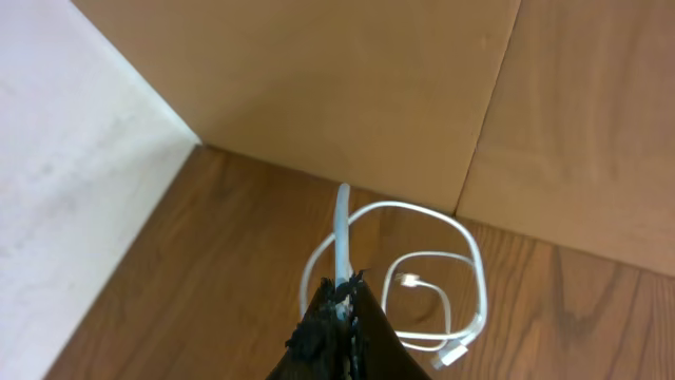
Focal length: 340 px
- In this image, is point (650, 217) over 200 mm away from the camera? (yes/no)
- yes
- I'd like the distance from the camera to point (516, 77).
- 218 mm
- Say which is more distant from the camera: point (545, 53) or point (308, 117).
- point (308, 117)
- Find the real distance, not the image one, between point (650, 217) and point (327, 220).
- 325 mm
- quick q: point (327, 220) farther from cam than point (437, 291)? (yes/no)
- yes
- Point (62, 125) is how far from the camera?
- 376 mm
